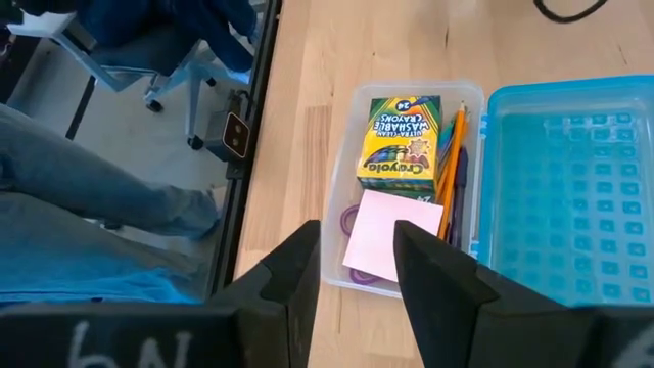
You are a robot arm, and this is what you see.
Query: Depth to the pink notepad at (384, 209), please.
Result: roughly 31.6 cm
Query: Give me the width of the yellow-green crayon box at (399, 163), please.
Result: roughly 6.9 cm
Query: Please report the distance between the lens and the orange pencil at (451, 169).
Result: roughly 31.7 cm
